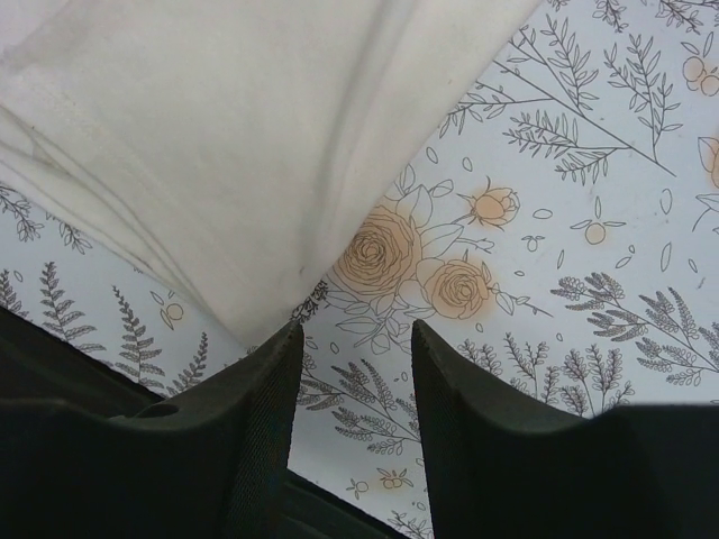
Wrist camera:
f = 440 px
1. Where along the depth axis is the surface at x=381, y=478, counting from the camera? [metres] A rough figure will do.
0.21
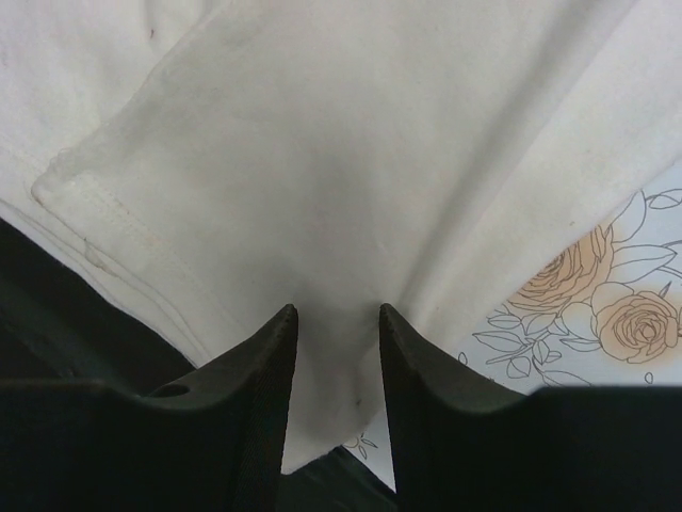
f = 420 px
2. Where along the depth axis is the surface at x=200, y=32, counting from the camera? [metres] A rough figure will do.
0.13
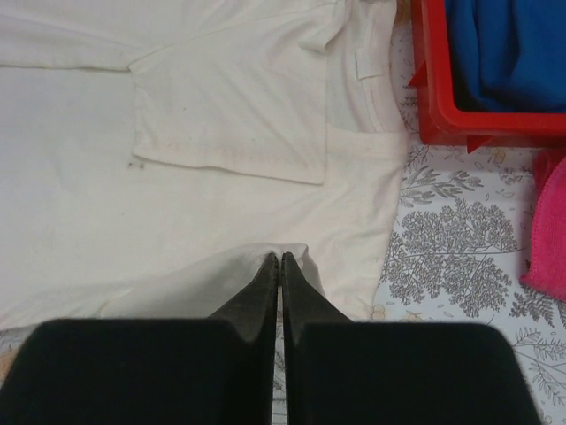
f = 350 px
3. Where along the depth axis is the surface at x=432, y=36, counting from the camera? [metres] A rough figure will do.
0.27
